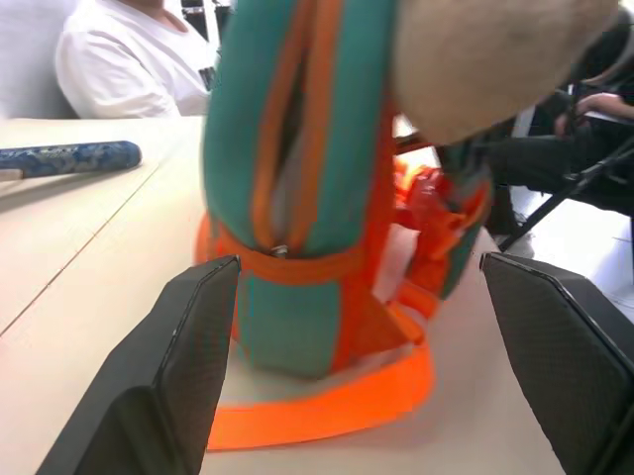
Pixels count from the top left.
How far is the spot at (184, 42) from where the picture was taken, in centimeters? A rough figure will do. ~88 centimeters
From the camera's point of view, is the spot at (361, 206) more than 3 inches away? Yep
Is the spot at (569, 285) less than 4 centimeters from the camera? Nope
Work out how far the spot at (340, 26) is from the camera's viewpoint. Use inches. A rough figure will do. ~5 inches
